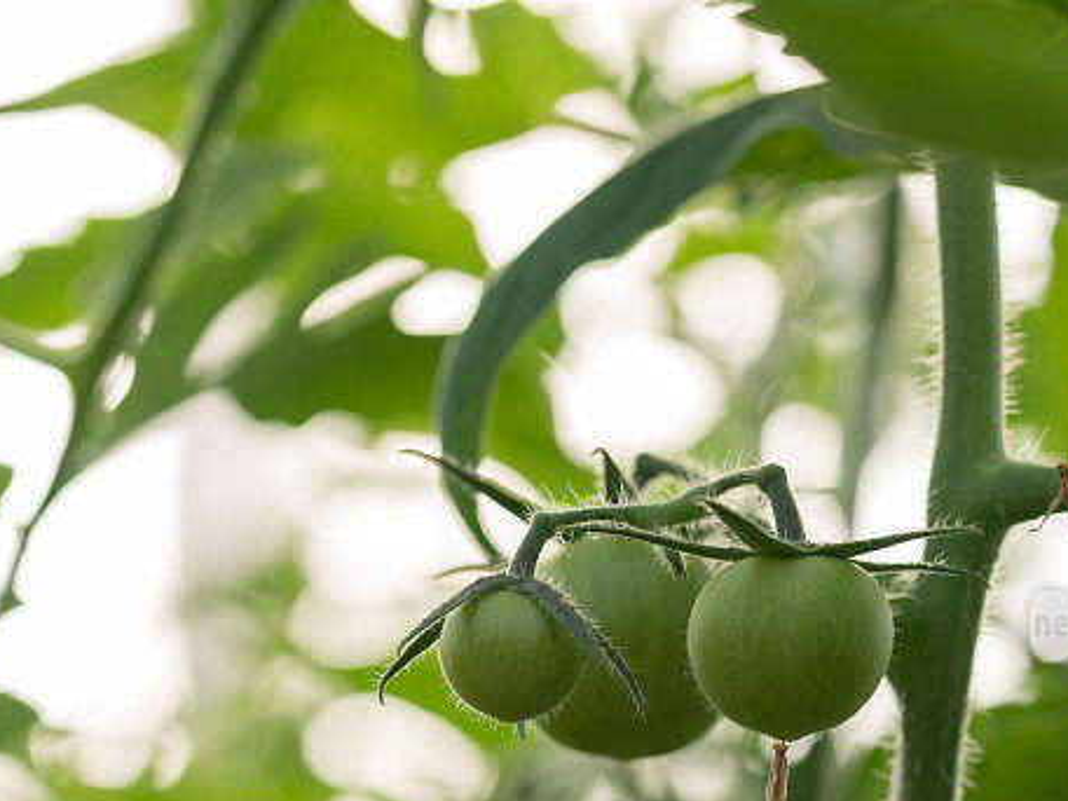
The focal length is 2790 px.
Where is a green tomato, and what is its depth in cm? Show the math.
Pixel: (640, 640)
Opposite edges: (624, 539), (638, 757)
Span in the image = sqrt((638 - 624)^2 + (757 - 539)^2) = 218 px
Physical span ≈ 2.5 cm
Depth = focal length * physical span / span in the image = 2790 * 2.5 / 218 = 32.0 cm
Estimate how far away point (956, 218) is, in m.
0.312
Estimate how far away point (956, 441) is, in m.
0.309
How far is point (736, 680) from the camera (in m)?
0.292
